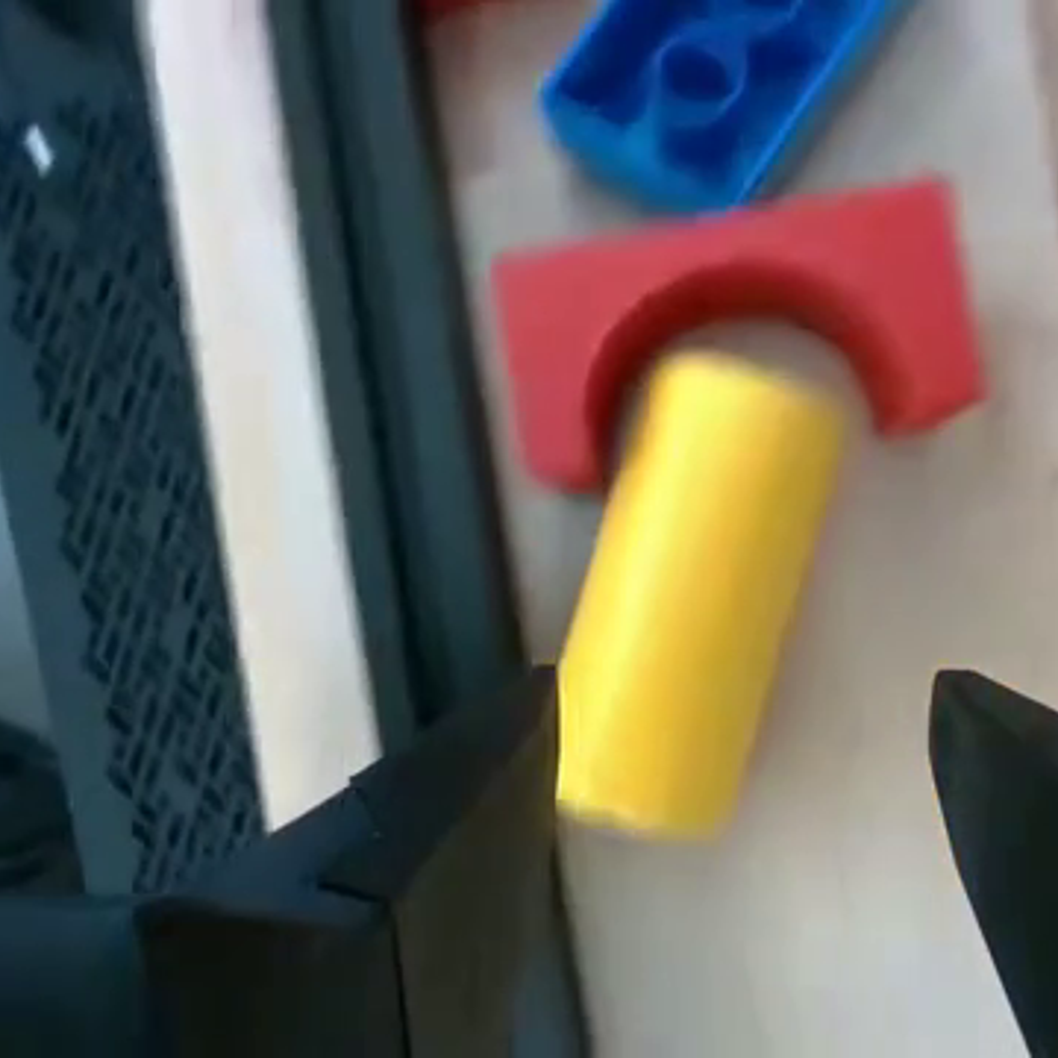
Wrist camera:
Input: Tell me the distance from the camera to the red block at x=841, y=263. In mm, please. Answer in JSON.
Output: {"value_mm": 123}
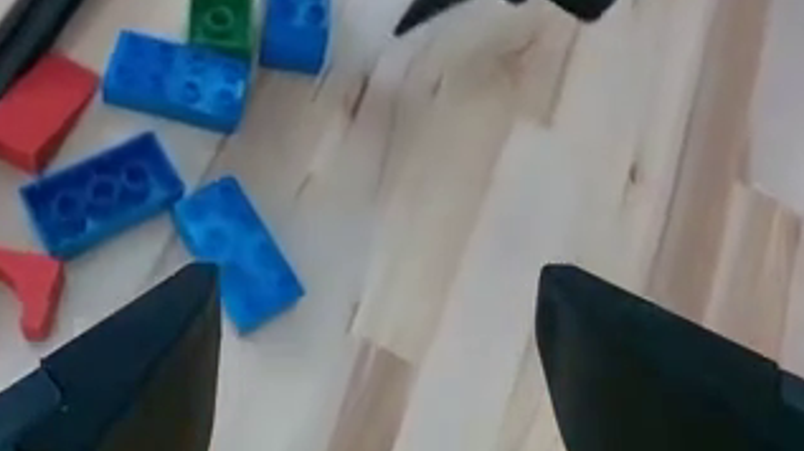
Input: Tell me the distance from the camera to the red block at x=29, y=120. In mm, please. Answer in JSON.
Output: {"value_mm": 361}
